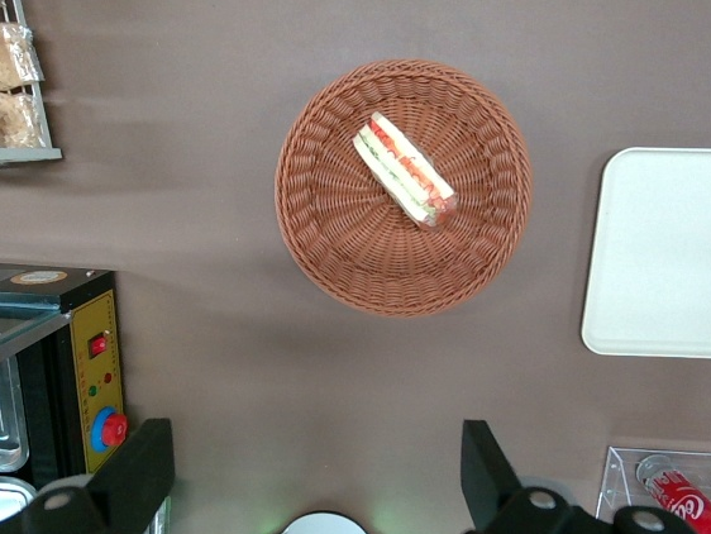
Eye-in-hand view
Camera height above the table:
62.3 cm
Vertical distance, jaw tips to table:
47.9 cm
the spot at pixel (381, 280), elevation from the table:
2.3 cm
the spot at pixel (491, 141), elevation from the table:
2.9 cm
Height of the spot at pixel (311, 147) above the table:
2.8 cm
